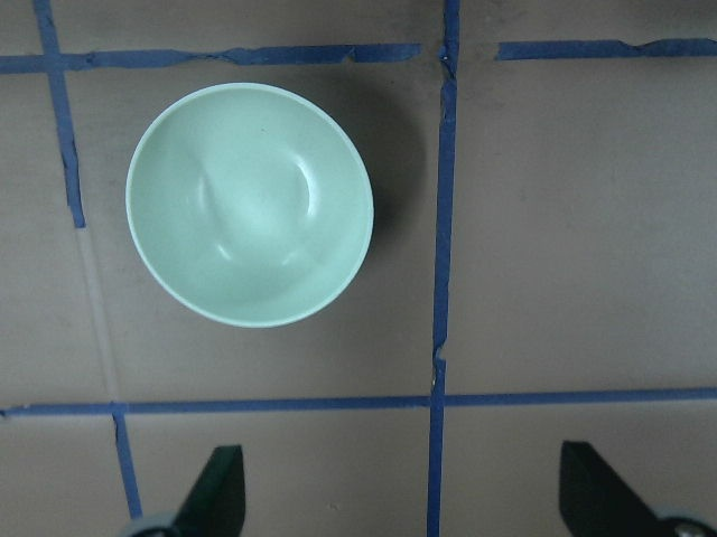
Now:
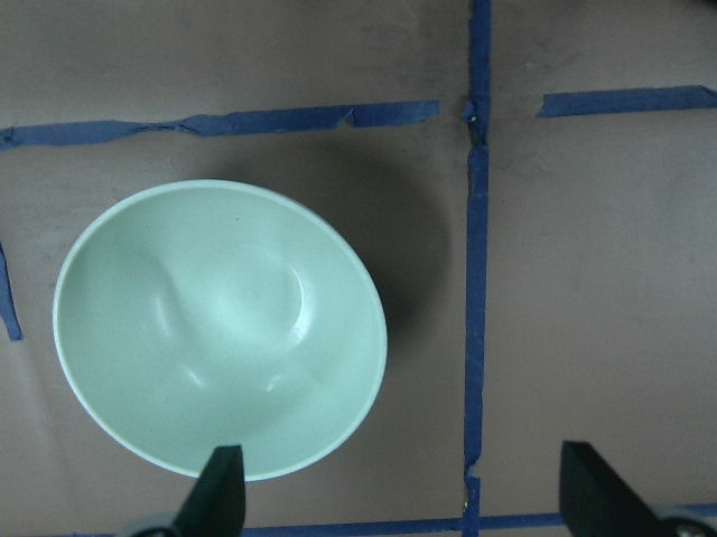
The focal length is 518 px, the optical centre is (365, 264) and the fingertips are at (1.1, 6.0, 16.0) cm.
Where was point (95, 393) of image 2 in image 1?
[155, 257]
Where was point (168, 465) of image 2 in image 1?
[204, 312]
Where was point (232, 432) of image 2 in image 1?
[250, 296]
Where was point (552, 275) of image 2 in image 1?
[504, 188]
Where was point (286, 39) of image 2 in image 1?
out of view
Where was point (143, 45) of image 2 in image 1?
out of view
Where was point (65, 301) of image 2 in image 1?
[136, 180]
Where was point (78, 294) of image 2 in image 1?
[145, 176]
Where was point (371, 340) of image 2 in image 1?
[360, 226]
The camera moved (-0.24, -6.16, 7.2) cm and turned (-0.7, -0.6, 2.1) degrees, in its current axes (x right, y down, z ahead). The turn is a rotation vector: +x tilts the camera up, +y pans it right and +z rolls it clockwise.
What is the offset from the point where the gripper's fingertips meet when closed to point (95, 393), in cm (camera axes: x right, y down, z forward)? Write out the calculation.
Match in image 1: (155, 257)
Lens distortion: small
Corrected for the turn = (155, 257) rotated by (0.7, 0.6, -2.1) degrees = (161, 258)
Shift in y = 258 − 393 = -135 px
Pixels from centre = 258 − 264 = -6 px
Depth = (focal length × move down − pixels from centre × move ahead) ÷ shift = (518 × (-6.16) − (-6) × 7.2) ÷ (-135) = (-3190.88 − (-43.2)) ÷ (-135) = -3147.68 ÷ (-135) = 23.3 cm
Right of the camera = (x − centre x) × depth ÷ focal length = (95 − 365) × 23.3 ÷ 518 = -12.1 cm
Down from the camera = (y − centre y) × depth ÷ focal length = (393 − 264) × 23.3 ÷ 518 = 5.8 cm
From the fingertips = (right, down, depth) − fingertips = (-12.1, 5.8, 23.3) − (1.1, 6.0, 16.0) = (-13.2, -0.2, 7.3) cm
If I closed now, would that point be between the fingertips? no
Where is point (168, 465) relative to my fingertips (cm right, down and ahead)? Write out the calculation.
Match in image 1: (204, 312)
Lens distortion: small
Corrected for the turn = (204, 312) rotated by (0.7, 0.6, -2.1) degrees = (212, 311)
Shift in y = 311 − 465 = -154 px
Pixels from centre = 311 − 264 = 47 px
Depth = (focal length × move down − pixels from centre × move ahead) ÷ shift = (518 × (-6.16) − 47 × 7.2) ÷ (-154) = (-3190.88 − 338.4) ÷ (-154) = -3529.28 ÷ (-154) = 22.9 cm
Right of the camera = (x − centre x) × depth ÷ focal length = (168 − 365) × 22.9 ÷ 518 = -8.7 cm
Down from the camera = (y − centre y) × depth ÷ focal length = (465 − 264) × 22.9 ÷ 518 = 8.9 cm
From the fingertips = (right, down, depth) − fingertips = (-8.7, 8.9, 22.9) − (1.1, 6.0, 16.0) = (-9.8, 2.9, 6.9) cm
If I closed now, would that point be between the fingertips? no
